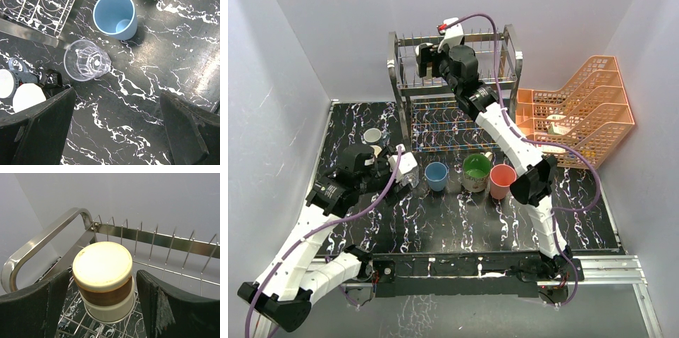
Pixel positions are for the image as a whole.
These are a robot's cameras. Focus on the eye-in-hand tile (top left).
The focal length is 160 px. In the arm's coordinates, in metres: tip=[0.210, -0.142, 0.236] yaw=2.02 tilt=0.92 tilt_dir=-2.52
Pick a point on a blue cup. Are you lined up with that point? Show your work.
Blue cup: pixel (115, 15)
Going straight down, the gripper lands at: (139, 84)
Error right in the picture ≈ -0.051 m
Error up in the picture ≈ 0.155 m
Picture right, in the arm's axes = (cos(yaw), sin(yaw)) = (cos(2.02), sin(2.02)) = (-0.434, 0.901)
Picture up, in the arm's axes = (-sin(yaw), cos(yaw)) = (-0.901, -0.434)
Move = error right × picture right + error up × picture up = -0.051 × (-0.434, 0.901) + 0.155 × (-0.901, -0.434) = (-0.118, -0.113) m
Target = tip + move = (0.210, -0.142) + (-0.118, -0.113) = (0.092, -0.255) m
Length of the move = √((-0.118)² + (-0.113)²) = 0.163 m
Lined up (within 0.02 m)? 0.163 ≥ 0.02, so no
